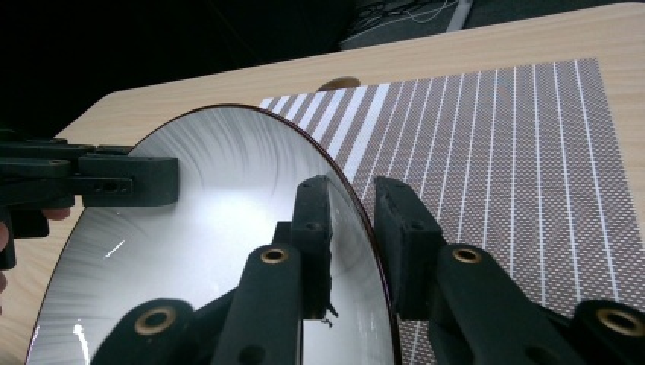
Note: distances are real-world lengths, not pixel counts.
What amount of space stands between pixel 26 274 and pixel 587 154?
463 millimetres

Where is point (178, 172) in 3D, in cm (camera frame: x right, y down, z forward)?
(-7.3, -0.5, 16.8)

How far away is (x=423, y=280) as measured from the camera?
7.6cm

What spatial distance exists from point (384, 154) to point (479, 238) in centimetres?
9.5

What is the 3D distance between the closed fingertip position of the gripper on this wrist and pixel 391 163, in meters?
0.134

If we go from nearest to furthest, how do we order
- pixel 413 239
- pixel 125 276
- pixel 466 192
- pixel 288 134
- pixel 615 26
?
pixel 413 239 < pixel 288 134 < pixel 125 276 < pixel 466 192 < pixel 615 26

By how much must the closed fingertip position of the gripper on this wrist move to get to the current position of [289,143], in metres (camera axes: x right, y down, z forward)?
(-0.021, -0.021, 0.013)

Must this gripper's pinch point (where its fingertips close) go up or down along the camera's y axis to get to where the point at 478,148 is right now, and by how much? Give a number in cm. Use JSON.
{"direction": "up", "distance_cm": 2.9}

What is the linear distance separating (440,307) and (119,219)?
16.7 cm

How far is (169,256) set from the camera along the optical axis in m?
0.171

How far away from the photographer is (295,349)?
0.157 feet

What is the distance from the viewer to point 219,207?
6.48 inches

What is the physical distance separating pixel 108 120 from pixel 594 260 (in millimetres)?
620

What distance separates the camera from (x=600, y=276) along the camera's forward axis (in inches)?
5.72

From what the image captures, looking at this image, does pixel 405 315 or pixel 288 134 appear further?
pixel 288 134

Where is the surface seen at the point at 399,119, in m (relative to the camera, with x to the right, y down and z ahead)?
(0.063, -0.051, 0.269)

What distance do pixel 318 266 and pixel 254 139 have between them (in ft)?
0.259

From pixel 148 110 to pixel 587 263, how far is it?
1.762 ft

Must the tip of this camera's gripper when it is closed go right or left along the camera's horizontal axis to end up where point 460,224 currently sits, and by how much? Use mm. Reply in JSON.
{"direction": "right", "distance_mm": 69}

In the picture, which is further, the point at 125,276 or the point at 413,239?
the point at 125,276

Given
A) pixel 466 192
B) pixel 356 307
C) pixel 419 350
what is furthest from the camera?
pixel 466 192

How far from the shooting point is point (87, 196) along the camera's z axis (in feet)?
0.487

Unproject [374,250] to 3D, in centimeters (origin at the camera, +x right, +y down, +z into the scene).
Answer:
(1.4, 1.8, 8.8)

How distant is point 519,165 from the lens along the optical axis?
0.198 metres

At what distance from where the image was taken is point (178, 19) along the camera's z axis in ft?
4.655

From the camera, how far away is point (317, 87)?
354mm

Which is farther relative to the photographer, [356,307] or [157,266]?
[157,266]
